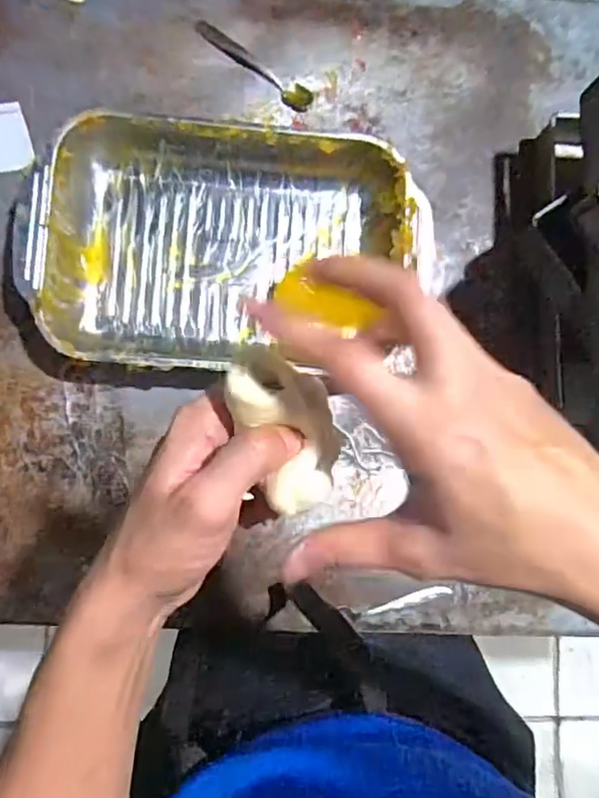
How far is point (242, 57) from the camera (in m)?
0.738
